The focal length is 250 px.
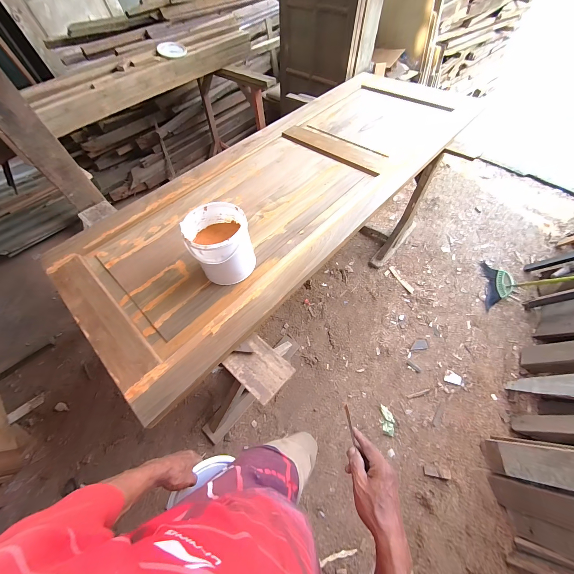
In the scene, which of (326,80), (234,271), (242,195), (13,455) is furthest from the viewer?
(326,80)

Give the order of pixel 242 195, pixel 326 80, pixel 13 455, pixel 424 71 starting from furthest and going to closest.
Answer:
1. pixel 424 71
2. pixel 326 80
3. pixel 13 455
4. pixel 242 195

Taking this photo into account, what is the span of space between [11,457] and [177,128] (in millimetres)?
2533

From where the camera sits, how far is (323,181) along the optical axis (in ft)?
3.500

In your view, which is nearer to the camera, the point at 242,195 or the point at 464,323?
the point at 242,195

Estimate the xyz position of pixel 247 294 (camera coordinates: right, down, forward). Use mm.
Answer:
(-124, 24, 774)

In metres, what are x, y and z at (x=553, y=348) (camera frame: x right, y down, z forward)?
(1.373, 0.317, 1.264)

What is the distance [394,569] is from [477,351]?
1449mm

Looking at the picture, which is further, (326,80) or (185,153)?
(185,153)

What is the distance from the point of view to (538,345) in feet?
4.428

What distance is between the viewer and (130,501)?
0.394 m

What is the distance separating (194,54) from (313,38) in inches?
31.36

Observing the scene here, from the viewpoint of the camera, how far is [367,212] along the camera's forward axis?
3.065 feet

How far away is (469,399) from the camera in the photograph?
1282mm

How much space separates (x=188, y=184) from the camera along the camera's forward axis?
3.574 feet

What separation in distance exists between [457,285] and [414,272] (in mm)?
282

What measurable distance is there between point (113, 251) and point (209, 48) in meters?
1.670

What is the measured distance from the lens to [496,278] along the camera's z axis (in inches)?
64.59

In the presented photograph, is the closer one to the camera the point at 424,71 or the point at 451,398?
the point at 451,398

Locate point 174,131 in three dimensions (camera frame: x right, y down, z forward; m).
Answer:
(-1.024, -1.415, 2.235)

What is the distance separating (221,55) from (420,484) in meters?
2.828

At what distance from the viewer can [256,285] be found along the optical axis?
79.2cm

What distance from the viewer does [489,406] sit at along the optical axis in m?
1.259
